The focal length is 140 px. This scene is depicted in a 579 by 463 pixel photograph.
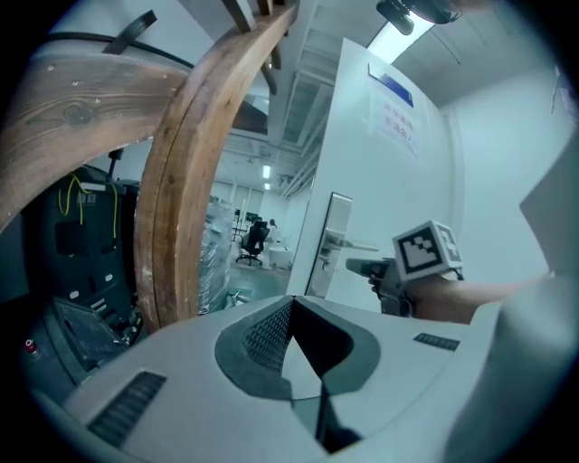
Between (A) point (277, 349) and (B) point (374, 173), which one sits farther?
(B) point (374, 173)

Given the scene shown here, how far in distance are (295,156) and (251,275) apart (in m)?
2.465

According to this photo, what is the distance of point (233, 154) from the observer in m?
3.013

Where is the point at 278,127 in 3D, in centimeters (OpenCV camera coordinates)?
(-19.4, -153.6, 176.1)

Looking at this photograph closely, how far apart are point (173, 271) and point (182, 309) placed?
0.147 m

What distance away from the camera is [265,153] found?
109.20 inches

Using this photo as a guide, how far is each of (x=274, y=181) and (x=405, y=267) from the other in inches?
141.24

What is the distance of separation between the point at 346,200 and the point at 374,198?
0.360 ft

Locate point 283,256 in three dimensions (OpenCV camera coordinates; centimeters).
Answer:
(-19.0, 65.5, 339.9)

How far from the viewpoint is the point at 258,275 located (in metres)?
2.439

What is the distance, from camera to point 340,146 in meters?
0.336

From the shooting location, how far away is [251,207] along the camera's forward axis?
338.6cm

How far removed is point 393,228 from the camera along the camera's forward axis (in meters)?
0.409

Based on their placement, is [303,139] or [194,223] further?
[303,139]

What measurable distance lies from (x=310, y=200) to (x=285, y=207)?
126.78 inches

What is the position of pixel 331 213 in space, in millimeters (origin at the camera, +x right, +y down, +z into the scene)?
(106, -44, 349)

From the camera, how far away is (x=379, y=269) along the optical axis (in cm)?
19.3

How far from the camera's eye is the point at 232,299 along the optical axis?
143.0 centimetres

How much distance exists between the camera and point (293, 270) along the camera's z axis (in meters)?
0.358

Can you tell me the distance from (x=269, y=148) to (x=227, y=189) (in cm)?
153.2

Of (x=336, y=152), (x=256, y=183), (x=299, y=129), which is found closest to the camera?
(x=336, y=152)

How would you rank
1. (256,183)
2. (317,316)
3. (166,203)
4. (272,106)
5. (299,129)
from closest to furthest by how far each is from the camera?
(317,316) < (166,203) < (272,106) < (299,129) < (256,183)

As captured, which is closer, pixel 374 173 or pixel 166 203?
pixel 166 203
